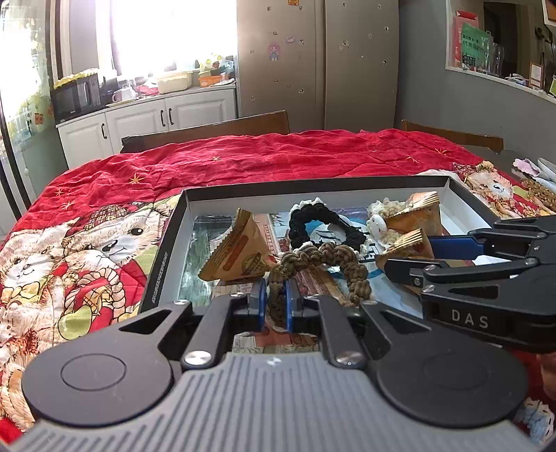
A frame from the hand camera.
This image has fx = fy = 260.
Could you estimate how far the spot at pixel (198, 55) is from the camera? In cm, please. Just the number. 161.9
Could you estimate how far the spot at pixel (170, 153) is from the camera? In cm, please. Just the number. 44.2
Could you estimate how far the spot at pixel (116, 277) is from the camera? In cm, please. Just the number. 20.0
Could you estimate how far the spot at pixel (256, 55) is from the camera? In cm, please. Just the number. 107.7
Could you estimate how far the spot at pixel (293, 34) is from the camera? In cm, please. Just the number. 103.6
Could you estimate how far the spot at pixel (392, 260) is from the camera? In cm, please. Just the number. 16.6
